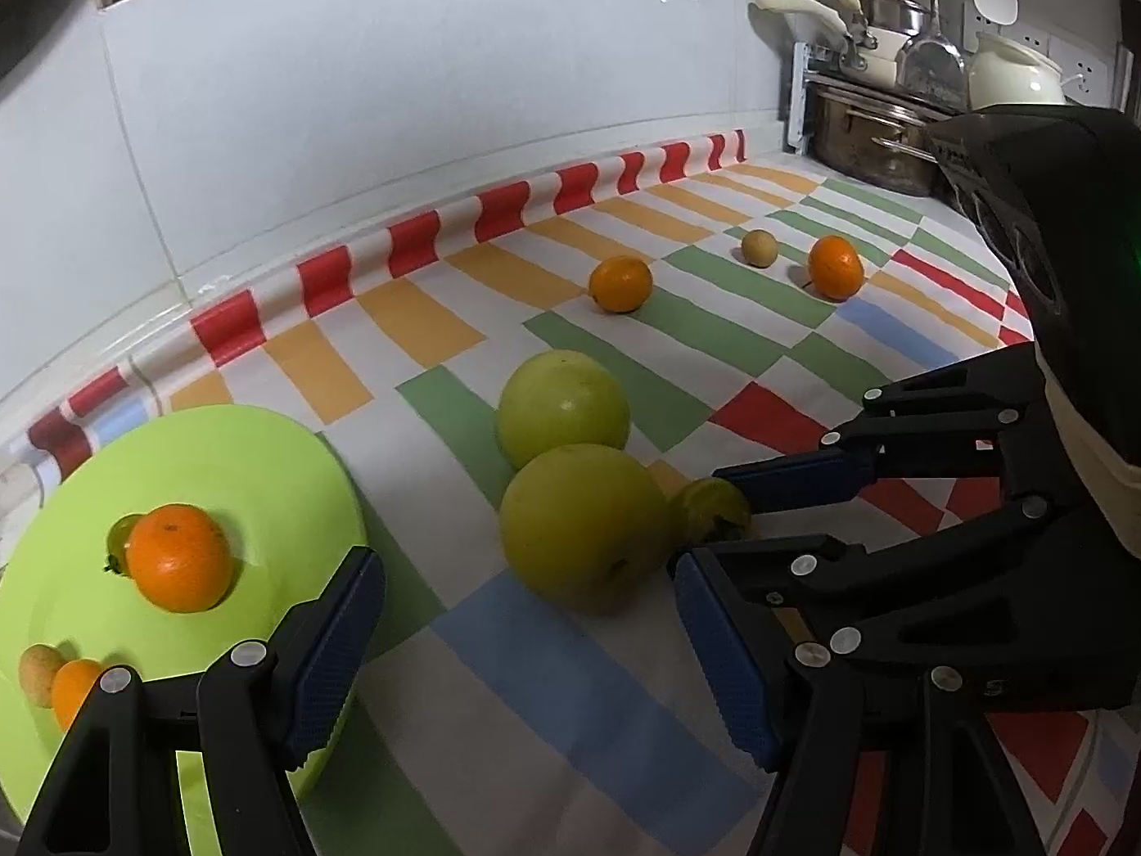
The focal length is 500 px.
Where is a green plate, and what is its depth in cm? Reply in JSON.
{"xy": [282, 497], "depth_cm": 17.7}
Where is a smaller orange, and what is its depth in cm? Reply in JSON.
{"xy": [624, 280], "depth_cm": 25.6}
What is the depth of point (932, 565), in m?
0.079
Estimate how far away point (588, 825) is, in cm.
10.1
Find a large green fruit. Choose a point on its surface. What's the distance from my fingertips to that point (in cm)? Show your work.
Where the fingertips would meet: pixel (528, 555), depth ≈ 13.1 cm
Large green fruit: pixel (583, 516), depth ≈ 12.7 cm
Forward = object depth - fingertip depth = 12.7 - 13.1 = -0.4 cm
Right of the fingertips ≈ 1.4 cm
Down from the fingertips ≈ -1.1 cm
Distance = √(forward² + right² + down²) = √((-0.4)² + 1.4² + (-1.1)²) = 1.8 cm
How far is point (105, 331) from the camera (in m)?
0.224
